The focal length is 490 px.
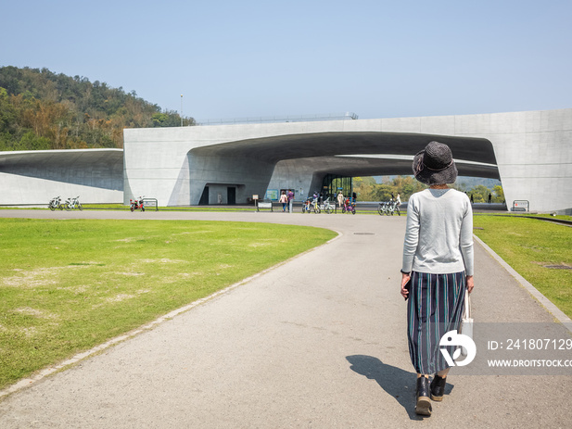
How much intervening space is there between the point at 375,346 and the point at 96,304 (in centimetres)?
387

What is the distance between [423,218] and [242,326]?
2763 mm

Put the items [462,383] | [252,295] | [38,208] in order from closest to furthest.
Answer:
1. [462,383]
2. [252,295]
3. [38,208]

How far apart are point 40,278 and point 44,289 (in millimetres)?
1064

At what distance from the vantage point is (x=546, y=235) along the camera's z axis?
1806cm

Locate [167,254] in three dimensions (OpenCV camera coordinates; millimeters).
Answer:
(-2879, 967, 11747)

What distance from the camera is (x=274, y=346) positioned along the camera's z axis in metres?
4.92

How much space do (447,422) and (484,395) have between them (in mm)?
650

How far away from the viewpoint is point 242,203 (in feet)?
202

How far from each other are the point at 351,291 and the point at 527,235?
13172mm

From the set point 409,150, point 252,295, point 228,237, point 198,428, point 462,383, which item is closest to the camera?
point 198,428

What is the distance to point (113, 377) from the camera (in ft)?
13.2

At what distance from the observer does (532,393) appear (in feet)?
12.8

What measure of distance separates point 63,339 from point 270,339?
2.16 meters

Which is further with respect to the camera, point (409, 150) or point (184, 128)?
point (409, 150)

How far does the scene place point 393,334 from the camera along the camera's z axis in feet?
18.1

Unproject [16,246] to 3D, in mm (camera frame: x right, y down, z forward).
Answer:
(-7305, 878, 13016)

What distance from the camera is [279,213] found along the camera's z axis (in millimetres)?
35436

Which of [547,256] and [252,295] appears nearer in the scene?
[252,295]

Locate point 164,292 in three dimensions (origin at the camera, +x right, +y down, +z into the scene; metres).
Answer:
(-1.87, 1.20, 7.45)

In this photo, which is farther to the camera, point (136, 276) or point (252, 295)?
point (136, 276)

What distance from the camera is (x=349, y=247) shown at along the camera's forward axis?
45.3 ft

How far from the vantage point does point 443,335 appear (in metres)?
3.77
